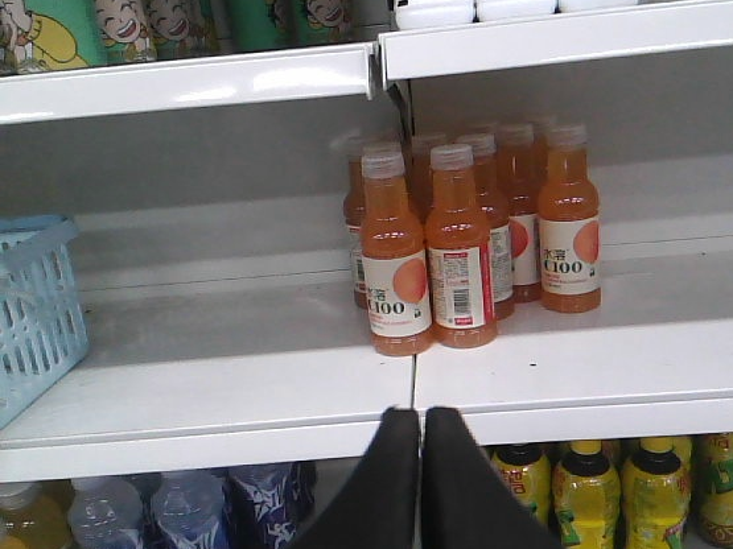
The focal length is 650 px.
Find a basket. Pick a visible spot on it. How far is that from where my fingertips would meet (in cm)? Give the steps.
Where the fingertips would meet: pixel (423, 455), depth ≈ 12.0 cm
Basket: pixel (42, 326), depth ≈ 64.2 cm
Forward = object depth − fingertip depth = 64.2 − 12.0 = 52.2 cm
Right of the fingertips ≈ -37.1 cm
Down from the fingertips ≈ 0.3 cm
Distance = √(forward² + right² + down²) = √(52.2² + (-37.1)² + 0.3²) = 64.0 cm
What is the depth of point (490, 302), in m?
0.654
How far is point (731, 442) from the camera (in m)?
0.708
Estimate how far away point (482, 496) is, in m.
0.085
